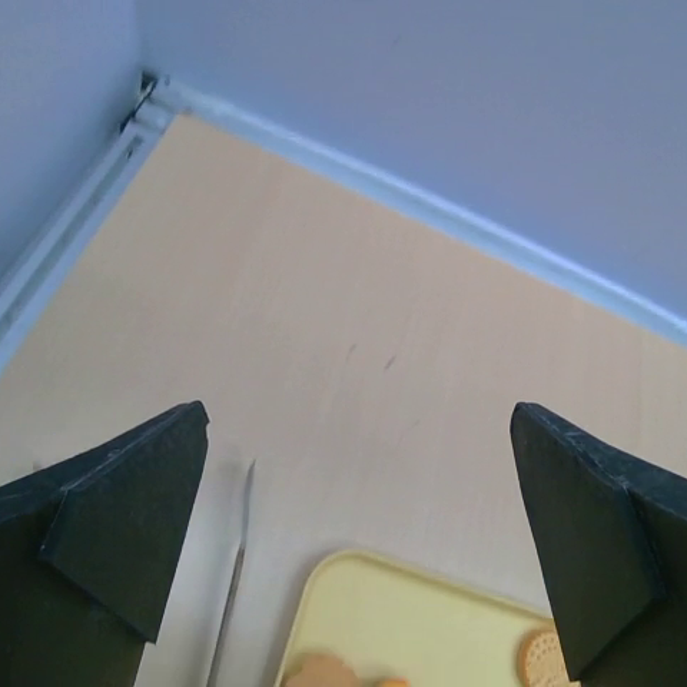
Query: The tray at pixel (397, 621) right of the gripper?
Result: Yep.
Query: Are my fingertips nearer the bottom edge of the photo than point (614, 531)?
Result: Nope.
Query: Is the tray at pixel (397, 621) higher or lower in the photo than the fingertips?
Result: Lower.
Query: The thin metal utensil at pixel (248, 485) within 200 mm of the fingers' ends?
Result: Nope.
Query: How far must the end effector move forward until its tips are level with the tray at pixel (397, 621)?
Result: Approx. 1.5 cm.
